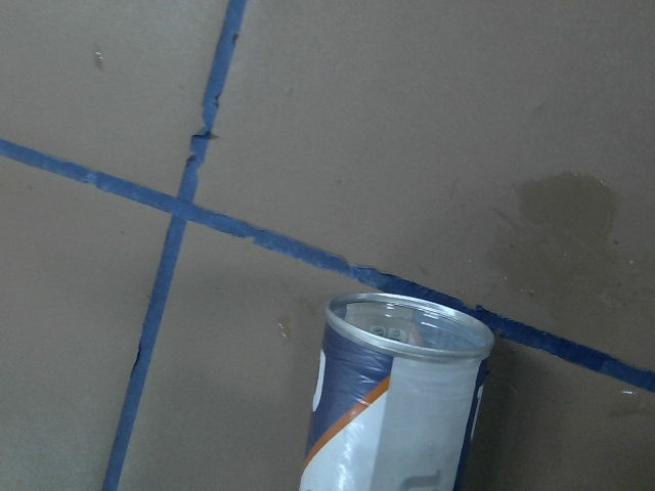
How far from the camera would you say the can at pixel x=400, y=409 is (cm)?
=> 18.6 centimeters
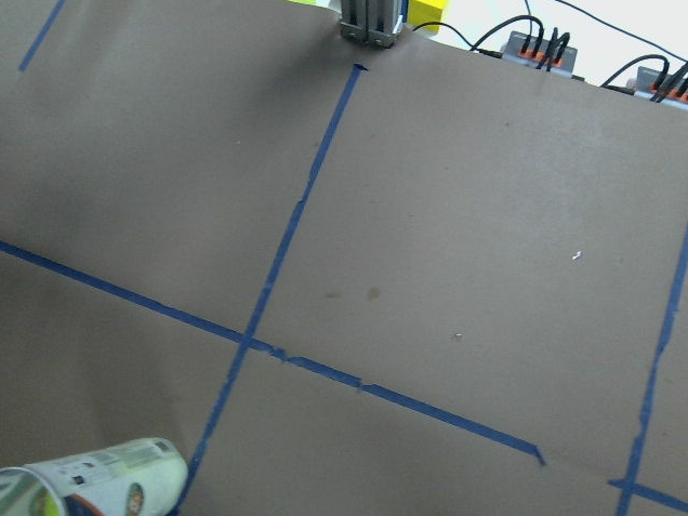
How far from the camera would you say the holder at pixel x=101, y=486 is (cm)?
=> 36.8 centimeters
